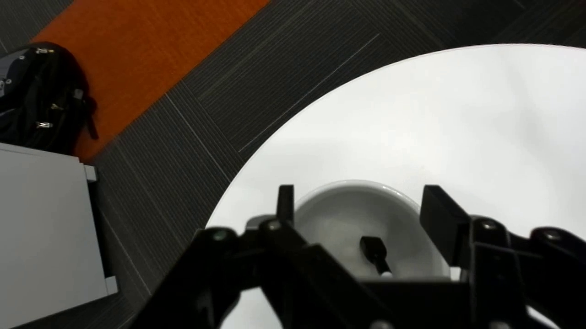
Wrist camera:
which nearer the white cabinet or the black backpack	The white cabinet.
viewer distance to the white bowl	11 inches.
